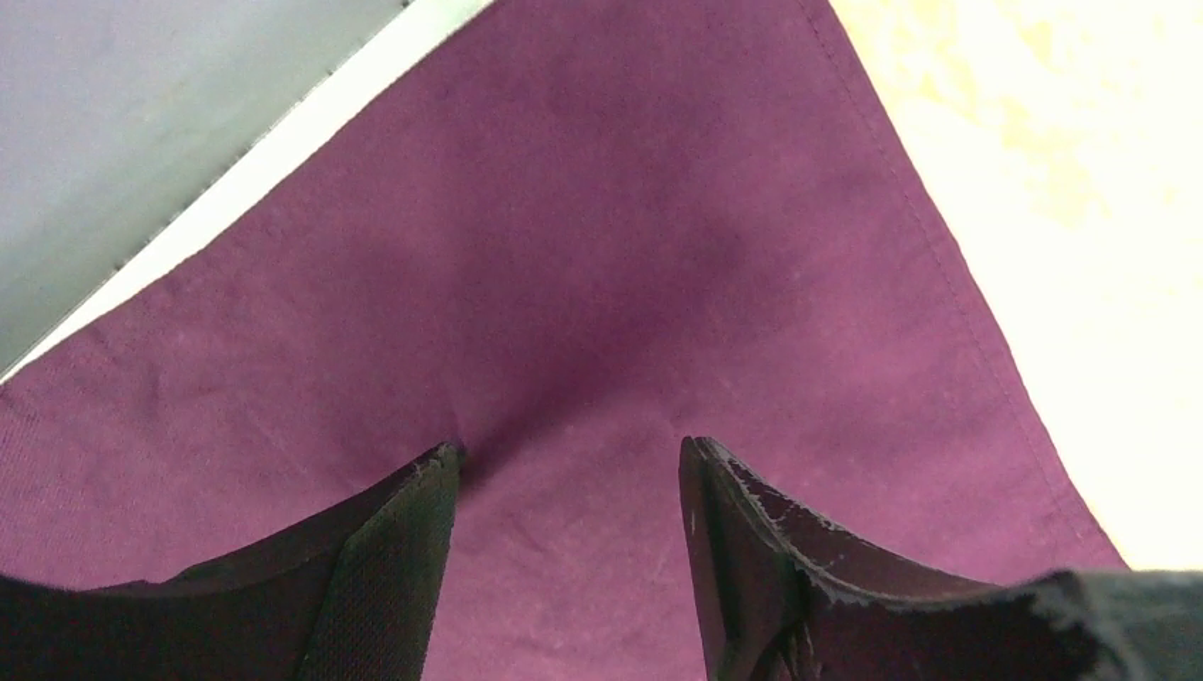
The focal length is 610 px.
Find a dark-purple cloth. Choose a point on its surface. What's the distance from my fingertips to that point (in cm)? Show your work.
Where the fingertips would meet: pixel (578, 446), depth ≈ 14.8 cm
Dark-purple cloth: pixel (607, 254), depth ≈ 14.6 cm
Forward = object depth − fingertip depth = 14.6 − 14.8 = -0.2 cm
Right of the fingertips ≈ 0.7 cm
Down from the fingertips ≈ -4.6 cm
Straight-line distance = √(forward² + right² + down²) = √((-0.2)² + 0.7² + (-4.6)²) = 4.7 cm
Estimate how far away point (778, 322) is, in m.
0.159
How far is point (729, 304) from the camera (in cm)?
15.5
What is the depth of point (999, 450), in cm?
18.3
